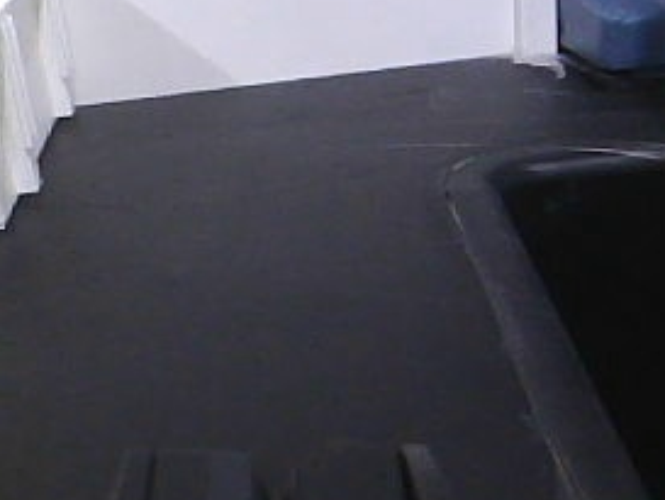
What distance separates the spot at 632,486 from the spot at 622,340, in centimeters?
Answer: Somewhere around 29.7 cm.
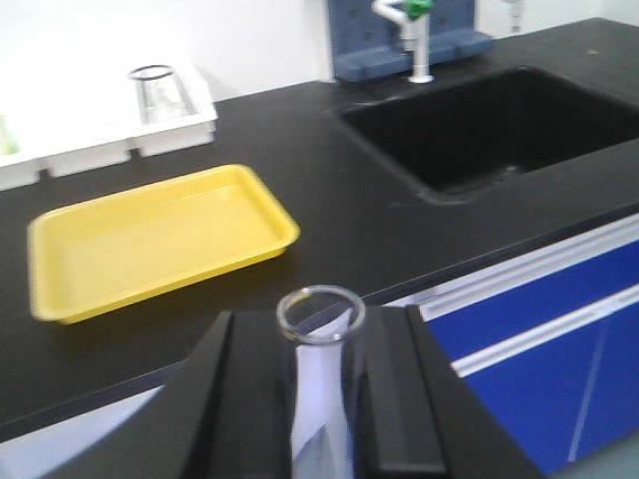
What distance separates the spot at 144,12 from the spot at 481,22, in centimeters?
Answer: Somewhere around 84.1 cm.
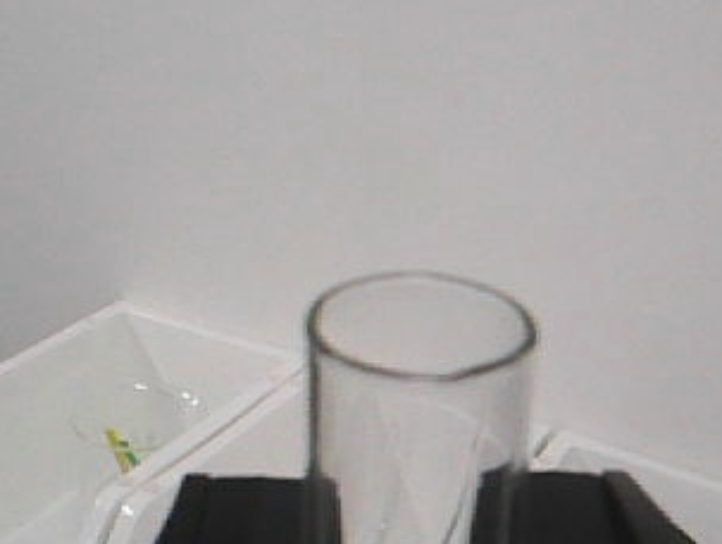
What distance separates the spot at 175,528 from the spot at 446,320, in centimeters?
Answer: Somewhere around 3.3 cm.
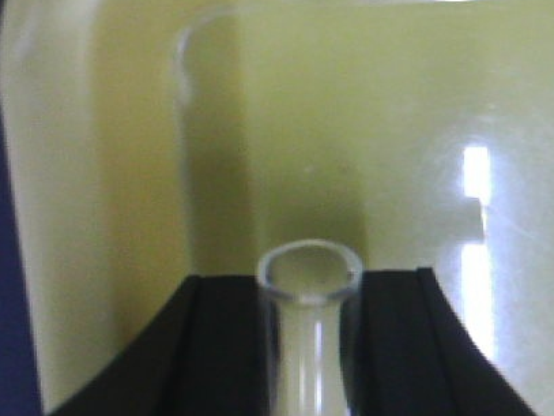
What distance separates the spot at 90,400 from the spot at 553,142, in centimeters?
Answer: Somewhere around 11.2 cm.
